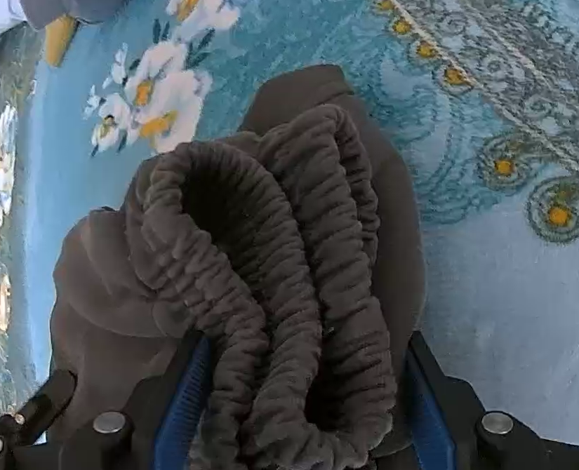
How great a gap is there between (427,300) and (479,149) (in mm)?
58

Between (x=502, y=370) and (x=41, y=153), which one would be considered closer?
(x=502, y=370)

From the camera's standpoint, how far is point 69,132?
39.0 cm

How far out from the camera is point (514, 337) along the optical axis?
5.10 inches

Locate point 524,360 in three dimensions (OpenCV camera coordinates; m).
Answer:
(0.079, 0.043, 0.127)

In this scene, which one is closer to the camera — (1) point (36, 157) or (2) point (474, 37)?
(2) point (474, 37)

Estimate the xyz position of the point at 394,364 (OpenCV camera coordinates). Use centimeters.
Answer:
(2.7, 3.4, 10.7)

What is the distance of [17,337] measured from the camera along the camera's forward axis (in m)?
0.499

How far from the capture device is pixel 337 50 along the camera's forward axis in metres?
0.182

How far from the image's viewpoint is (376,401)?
0.326ft

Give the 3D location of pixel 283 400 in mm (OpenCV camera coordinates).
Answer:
(-1, 38, 96)

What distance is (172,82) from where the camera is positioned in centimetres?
27.3

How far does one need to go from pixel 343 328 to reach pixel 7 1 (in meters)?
0.708

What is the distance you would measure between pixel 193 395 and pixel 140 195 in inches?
2.52

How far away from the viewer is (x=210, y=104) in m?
0.242

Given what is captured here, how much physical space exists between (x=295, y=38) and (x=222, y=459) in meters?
0.186

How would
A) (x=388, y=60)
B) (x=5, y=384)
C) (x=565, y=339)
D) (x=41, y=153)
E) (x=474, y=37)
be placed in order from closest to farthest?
(x=565, y=339)
(x=474, y=37)
(x=388, y=60)
(x=41, y=153)
(x=5, y=384)

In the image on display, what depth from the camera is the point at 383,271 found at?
0.122m

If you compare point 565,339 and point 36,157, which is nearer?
point 565,339

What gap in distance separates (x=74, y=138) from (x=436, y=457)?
413mm

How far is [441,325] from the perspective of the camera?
14.8 centimetres

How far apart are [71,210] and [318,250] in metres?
0.339

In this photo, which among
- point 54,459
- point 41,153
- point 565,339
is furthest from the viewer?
point 41,153
